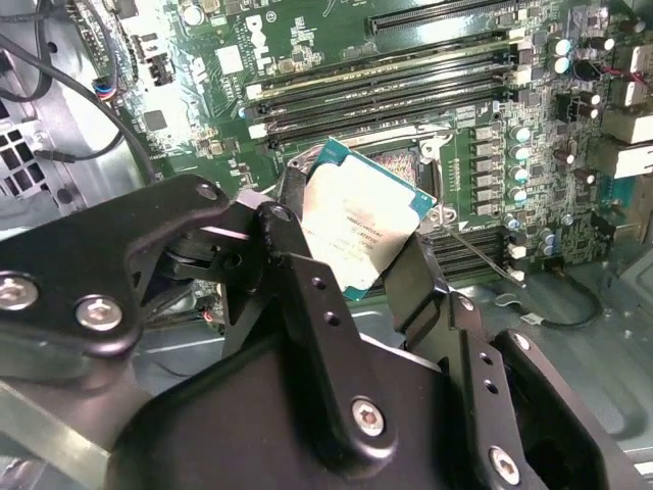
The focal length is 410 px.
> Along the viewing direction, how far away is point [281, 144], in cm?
24.4 centimeters.
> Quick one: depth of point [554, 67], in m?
0.226 meters.
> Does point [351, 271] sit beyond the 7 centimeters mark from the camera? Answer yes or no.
Yes.
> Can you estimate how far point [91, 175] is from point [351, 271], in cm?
20.9 centimeters.
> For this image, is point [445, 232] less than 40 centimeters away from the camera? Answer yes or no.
Yes.
